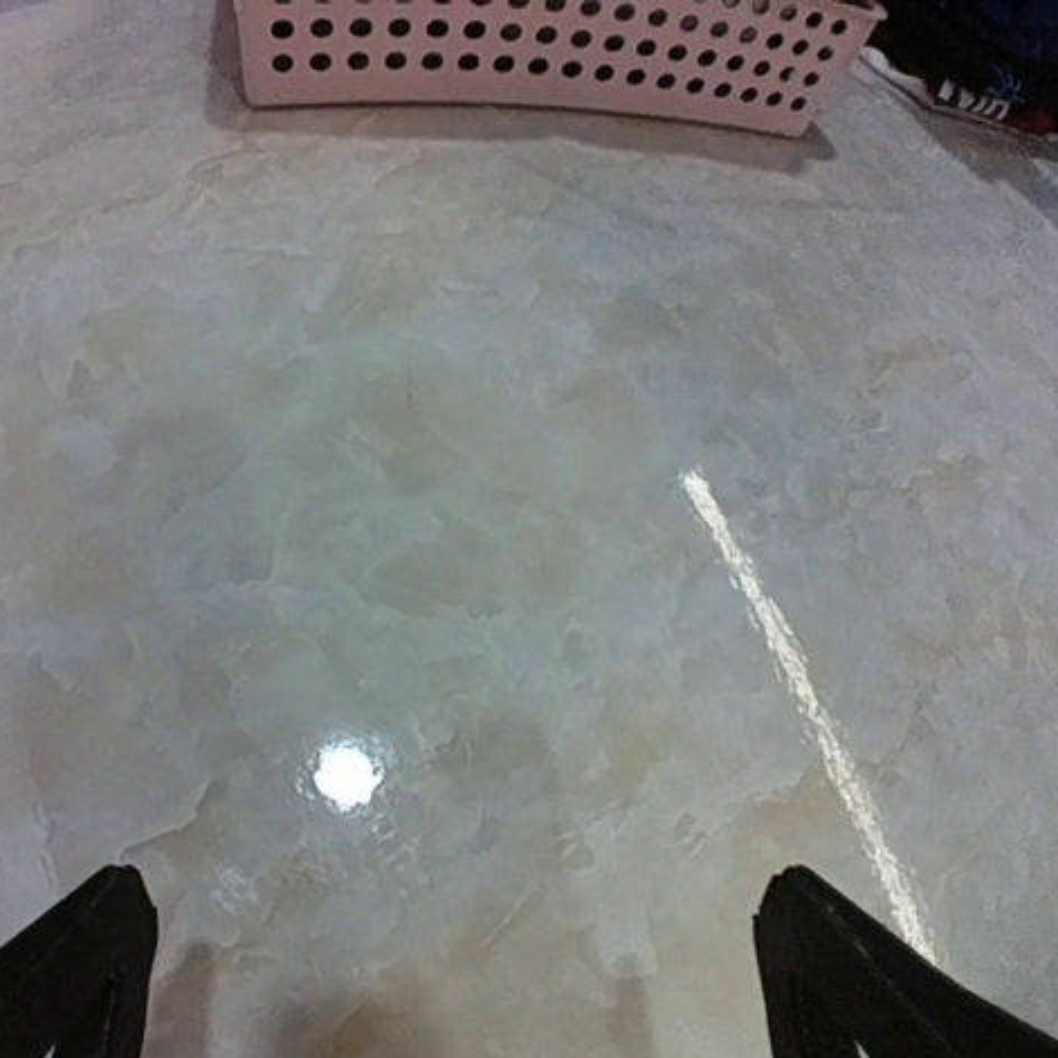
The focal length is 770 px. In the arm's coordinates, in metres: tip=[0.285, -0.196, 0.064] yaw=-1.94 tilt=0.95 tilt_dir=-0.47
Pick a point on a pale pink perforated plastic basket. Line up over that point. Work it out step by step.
Pale pink perforated plastic basket: at (755, 66)
Where the gripper would land: (411, 921)
Error right in the image: about 0.140 m
Error up in the image: about 0.325 m
Image right, in the arm's axes = (cos(yaw), sin(yaw)) = (cos(-1.94), sin(-1.94)) = (-0.361, -0.933)
Image up, in the arm's axes = (-sin(yaw), cos(yaw)) = (0.933, -0.361)
Move = error right * image right + error up * image up = 0.140 * (-0.361, -0.933) + 0.325 * (0.933, -0.361) = (0.253, -0.248) m
New position = tip + move = (0.285, -0.196) + (0.253, -0.248) = (0.538, -0.444) m
Distance to move = sqrt(0.253^2 + (-0.248)^2) = 0.354 m
Lined up already (within 0.02 m)? 0.354 >= 0.02, so no
